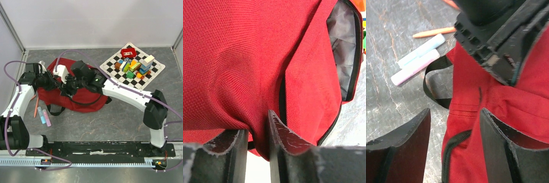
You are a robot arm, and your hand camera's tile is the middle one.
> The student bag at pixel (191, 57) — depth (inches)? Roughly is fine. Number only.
4
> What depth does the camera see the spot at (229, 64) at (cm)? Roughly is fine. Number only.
11
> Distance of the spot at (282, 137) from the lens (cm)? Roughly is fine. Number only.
8
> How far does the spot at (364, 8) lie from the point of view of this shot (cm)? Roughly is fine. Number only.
43
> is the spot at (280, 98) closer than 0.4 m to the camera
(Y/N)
Y
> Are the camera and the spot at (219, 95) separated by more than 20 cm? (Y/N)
N
